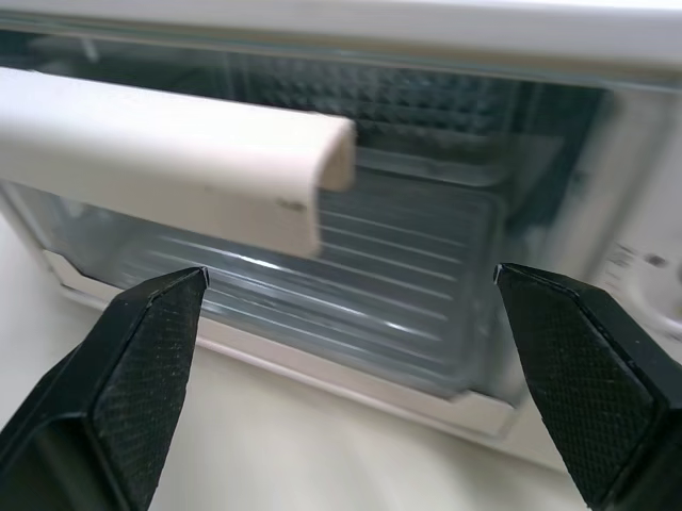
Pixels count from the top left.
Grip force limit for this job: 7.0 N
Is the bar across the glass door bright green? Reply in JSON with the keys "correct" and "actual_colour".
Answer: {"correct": false, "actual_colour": "white"}
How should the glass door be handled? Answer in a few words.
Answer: Gently, without knocking the glass.
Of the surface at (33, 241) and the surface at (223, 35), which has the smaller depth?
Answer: surface at (223, 35)
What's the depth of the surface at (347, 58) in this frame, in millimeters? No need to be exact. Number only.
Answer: 108
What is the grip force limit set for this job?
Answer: The grip force limit is 7.0 N.
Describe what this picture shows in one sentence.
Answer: Two black gripper fingers are in front of a white appliance, likely a toaster oven, with a glass door and a ridged tray or panel visible behind the glass.
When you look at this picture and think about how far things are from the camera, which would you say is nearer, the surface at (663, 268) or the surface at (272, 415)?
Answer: surface at (663, 268)
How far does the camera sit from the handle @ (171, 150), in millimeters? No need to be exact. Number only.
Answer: 101
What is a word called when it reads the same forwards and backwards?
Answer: It is called a palindrome.
